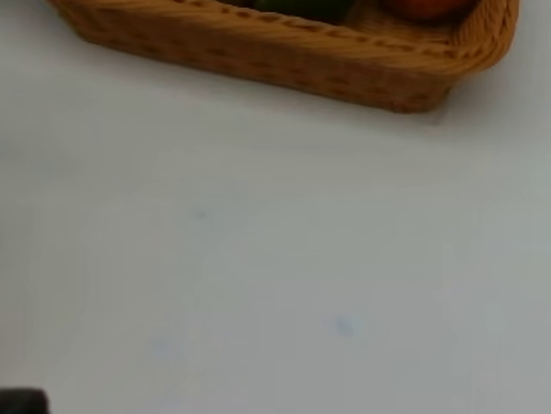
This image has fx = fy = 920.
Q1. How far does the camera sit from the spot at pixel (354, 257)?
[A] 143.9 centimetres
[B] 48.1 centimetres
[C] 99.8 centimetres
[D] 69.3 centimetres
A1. [B]

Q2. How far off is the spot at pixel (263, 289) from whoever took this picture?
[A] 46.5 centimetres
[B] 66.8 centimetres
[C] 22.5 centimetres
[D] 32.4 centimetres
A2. [A]

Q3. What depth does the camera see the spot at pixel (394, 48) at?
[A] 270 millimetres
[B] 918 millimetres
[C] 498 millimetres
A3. [C]

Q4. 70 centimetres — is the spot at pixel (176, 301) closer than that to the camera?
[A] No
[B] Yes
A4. [B]

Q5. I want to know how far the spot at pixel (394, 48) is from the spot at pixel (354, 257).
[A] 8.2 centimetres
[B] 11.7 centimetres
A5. [B]

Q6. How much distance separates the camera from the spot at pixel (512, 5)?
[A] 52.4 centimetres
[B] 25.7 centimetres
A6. [A]

